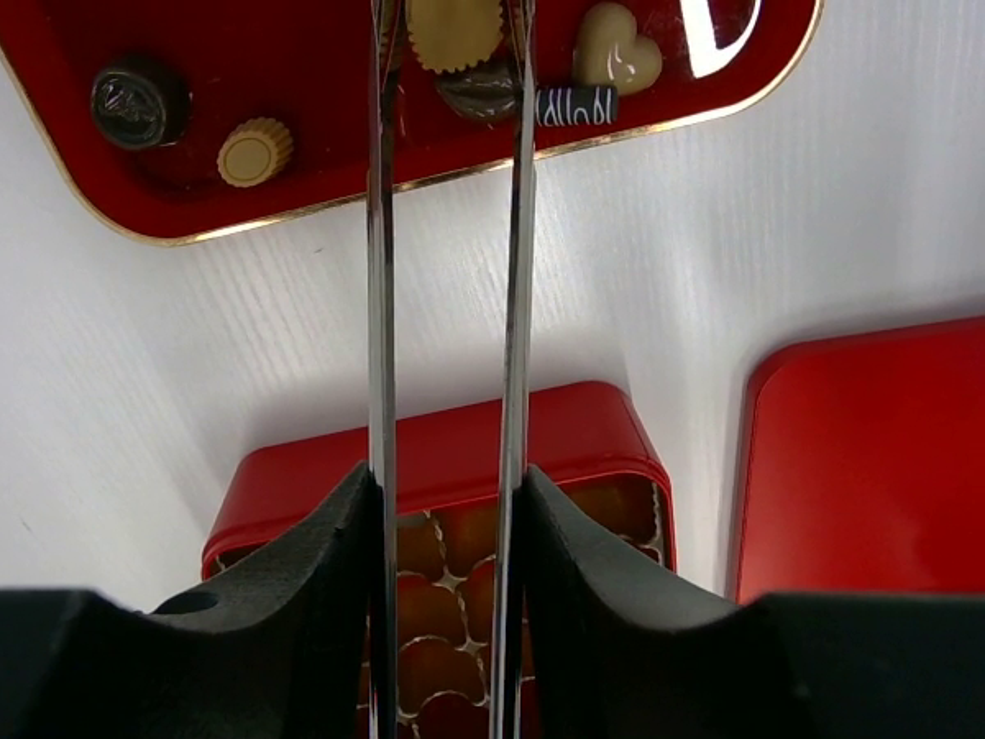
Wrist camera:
> Relative to the gripper's fingertips, which is farther away, the box at <426, 452> or the dark striped bar?
dark striped bar
> So in this frame, is the gripper off to the left or the right of the small tan cup?
right
> If the gripper stays perfectly still, does the dark round have to move to the right to line up with it?
yes
